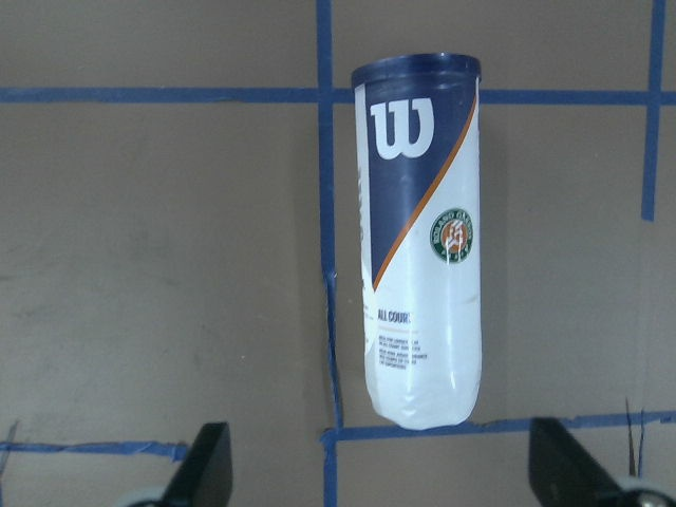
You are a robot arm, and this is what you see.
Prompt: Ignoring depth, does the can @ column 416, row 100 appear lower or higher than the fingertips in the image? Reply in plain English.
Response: In the image, the can @ column 416, row 100 appears higher than the fingertips.

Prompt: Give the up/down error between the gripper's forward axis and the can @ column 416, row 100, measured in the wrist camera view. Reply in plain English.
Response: I'd say 128 mm up.

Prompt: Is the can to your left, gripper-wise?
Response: no

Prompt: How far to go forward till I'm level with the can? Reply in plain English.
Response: 120 mm in the pointing direction.

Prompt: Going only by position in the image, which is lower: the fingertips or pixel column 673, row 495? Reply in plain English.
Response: Pixel column 673, row 495 is lower in the image.

